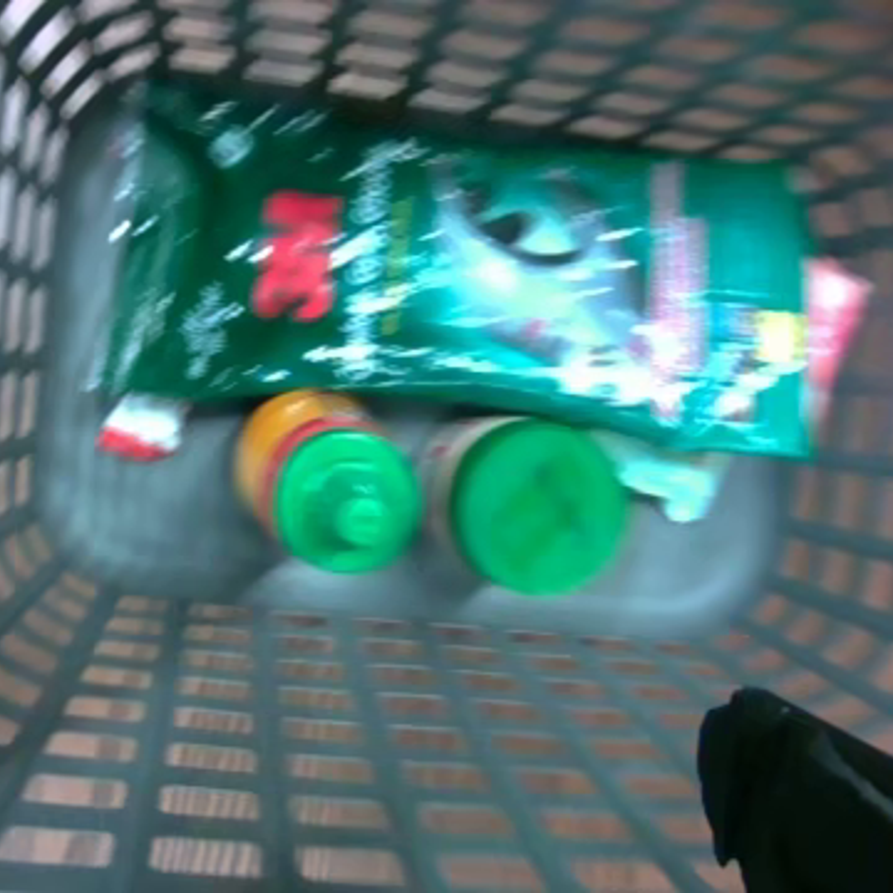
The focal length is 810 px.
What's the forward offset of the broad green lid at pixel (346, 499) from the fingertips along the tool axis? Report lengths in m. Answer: About 0.164 metres.
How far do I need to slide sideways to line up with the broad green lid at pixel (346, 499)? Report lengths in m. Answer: Right 0.004 metres.
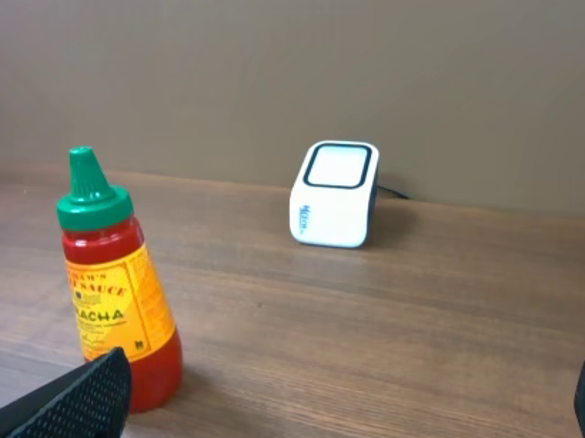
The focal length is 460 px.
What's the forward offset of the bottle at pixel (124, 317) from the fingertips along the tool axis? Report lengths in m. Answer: About 0.157 metres.
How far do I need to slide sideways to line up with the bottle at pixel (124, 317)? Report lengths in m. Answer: Left 0.142 metres.
